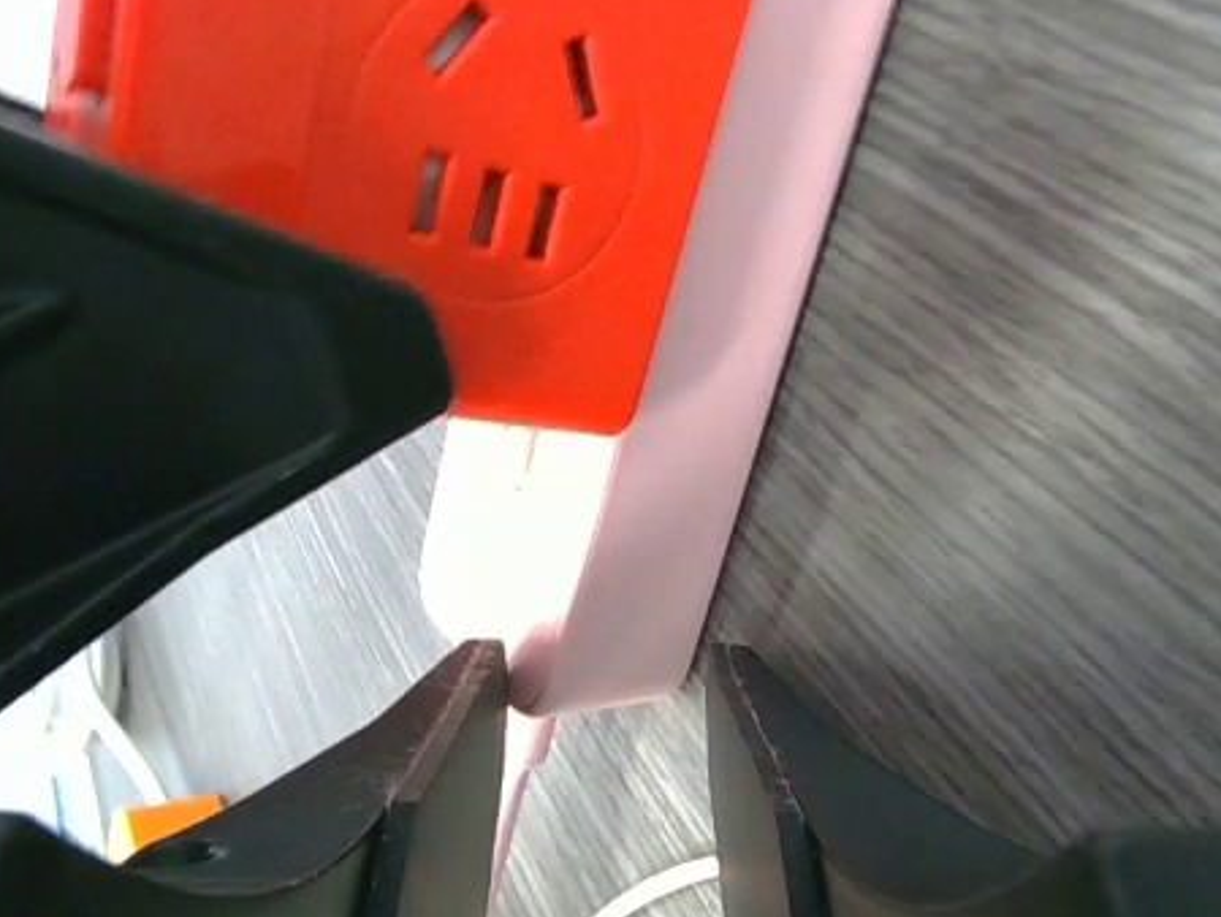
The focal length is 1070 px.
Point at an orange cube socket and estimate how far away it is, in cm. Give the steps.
Pixel: (449, 85)
Edge pixels: (50, 98), (703, 163)
Apparent span = sqrt((703 - 50)**2 + (163 - 98)**2) = 656 px
Actual span ~ 6.2 cm
Distance from the camera = focal length * actual span / apparent span = 1070 * 6.2 / 656 = 10.1 cm
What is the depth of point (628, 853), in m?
0.171
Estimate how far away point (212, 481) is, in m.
0.090
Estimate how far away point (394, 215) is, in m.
0.098
